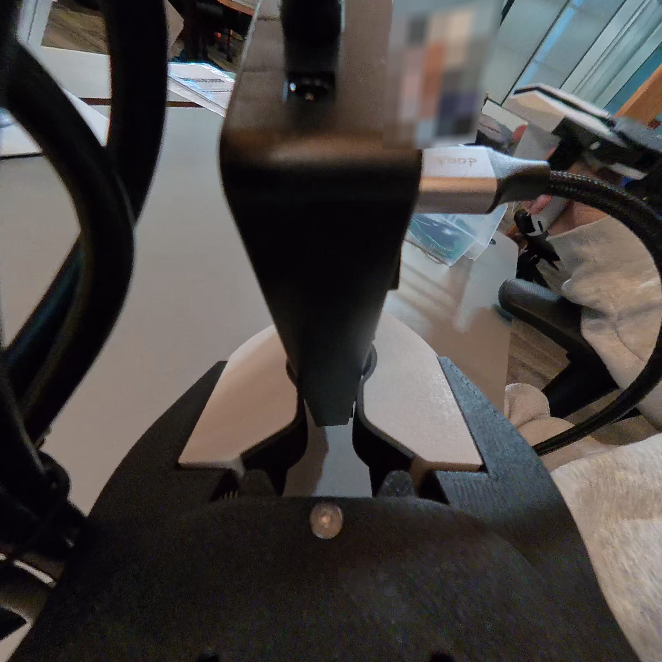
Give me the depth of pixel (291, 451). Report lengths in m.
0.075m
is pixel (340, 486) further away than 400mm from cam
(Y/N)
N
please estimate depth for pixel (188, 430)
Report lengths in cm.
7.0cm
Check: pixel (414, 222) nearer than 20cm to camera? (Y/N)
N
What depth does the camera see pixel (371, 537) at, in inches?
1.9in
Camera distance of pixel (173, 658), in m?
0.037m
